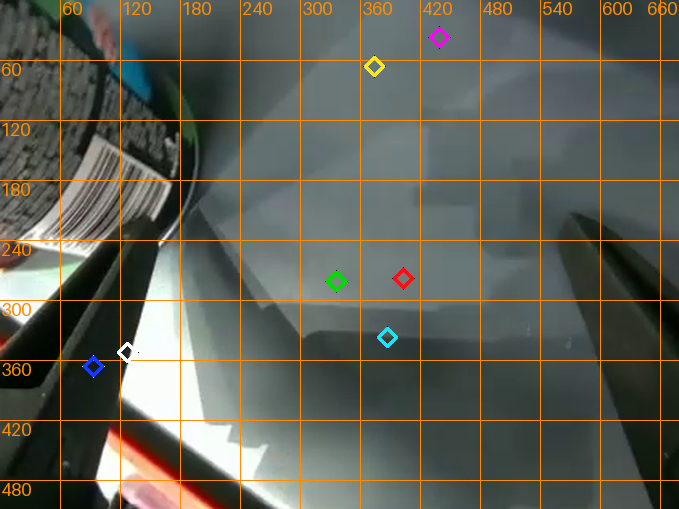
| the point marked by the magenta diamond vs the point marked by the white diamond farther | the point marked by the magenta diamond |
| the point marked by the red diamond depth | 0.128 metres |
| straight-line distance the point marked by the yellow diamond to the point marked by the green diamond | 0.055 metres |
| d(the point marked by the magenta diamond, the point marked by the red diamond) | 0.061 metres |
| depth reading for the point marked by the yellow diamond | 0.133 metres |
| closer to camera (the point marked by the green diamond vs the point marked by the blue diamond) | the point marked by the blue diamond |
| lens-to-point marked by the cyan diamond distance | 0.127 metres |
